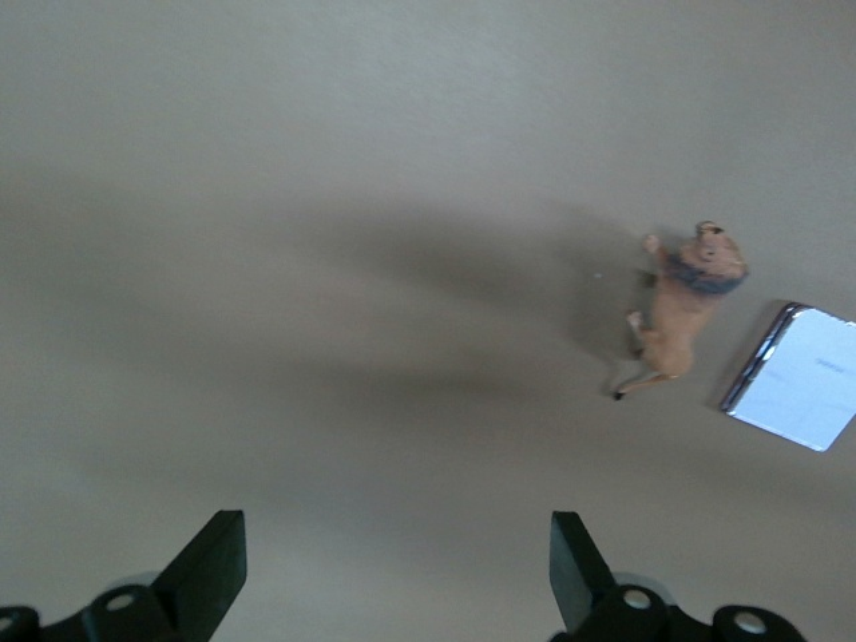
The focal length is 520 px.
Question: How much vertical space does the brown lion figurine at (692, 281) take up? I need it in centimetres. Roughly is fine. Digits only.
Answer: 7

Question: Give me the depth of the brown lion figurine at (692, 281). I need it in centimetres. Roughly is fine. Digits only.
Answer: 27

